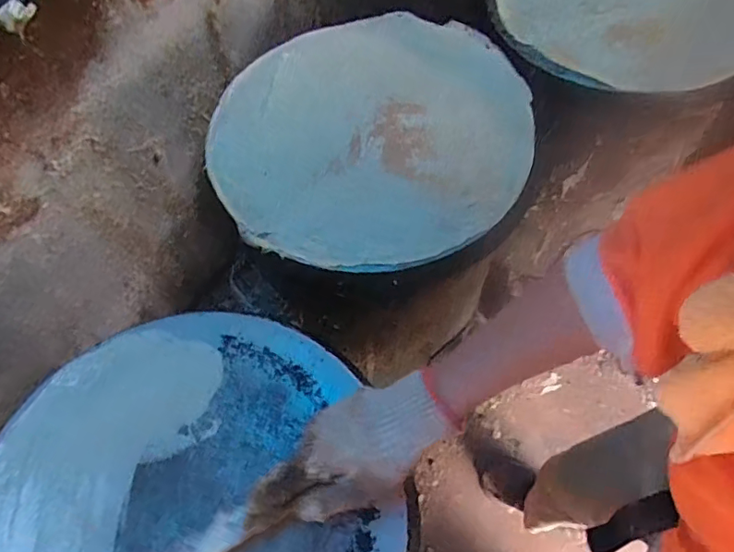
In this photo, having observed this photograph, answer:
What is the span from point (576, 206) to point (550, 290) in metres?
0.272

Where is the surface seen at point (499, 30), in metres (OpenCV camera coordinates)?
(0.178, -0.329, 0.711)

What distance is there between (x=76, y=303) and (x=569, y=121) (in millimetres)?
727

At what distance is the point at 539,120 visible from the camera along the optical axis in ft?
2.350

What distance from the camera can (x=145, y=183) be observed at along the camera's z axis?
32.03 inches

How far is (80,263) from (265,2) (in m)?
0.557

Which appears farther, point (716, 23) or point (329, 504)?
point (716, 23)

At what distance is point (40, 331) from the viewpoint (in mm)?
700

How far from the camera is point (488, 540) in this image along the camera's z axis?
1.167m

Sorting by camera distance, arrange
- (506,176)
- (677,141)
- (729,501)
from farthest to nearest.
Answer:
1. (677,141)
2. (506,176)
3. (729,501)

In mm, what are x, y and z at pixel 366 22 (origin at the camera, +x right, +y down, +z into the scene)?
(-1, -329, 688)

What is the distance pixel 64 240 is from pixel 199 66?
13.99 inches

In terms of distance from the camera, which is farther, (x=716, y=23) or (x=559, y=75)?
(x=716, y=23)

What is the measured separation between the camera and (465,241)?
21.36 inches

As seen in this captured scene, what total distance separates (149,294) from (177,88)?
0.324m

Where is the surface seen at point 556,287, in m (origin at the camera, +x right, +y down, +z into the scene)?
(0.390, 0.023, 1.076)

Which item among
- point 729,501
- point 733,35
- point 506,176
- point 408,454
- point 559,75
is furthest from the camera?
point 733,35

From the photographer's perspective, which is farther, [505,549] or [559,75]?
[505,549]

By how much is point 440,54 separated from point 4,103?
0.492 metres

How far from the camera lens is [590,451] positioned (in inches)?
30.41

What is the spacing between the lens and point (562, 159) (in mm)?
774

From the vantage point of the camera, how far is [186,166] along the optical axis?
881 millimetres

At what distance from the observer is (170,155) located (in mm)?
851
